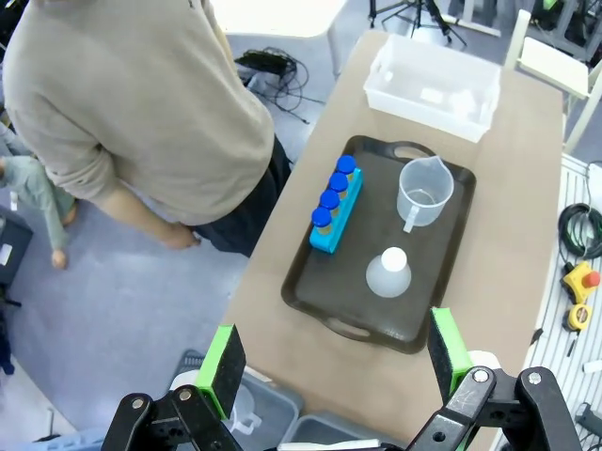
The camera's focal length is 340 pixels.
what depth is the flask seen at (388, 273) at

20.8 inches.

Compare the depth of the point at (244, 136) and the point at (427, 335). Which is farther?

The point at (244, 136).

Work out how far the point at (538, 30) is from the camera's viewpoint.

64.2 inches.

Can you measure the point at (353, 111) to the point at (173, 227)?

20.2 inches.

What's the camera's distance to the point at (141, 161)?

21.9 inches.

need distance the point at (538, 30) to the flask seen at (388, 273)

91.5 inches.

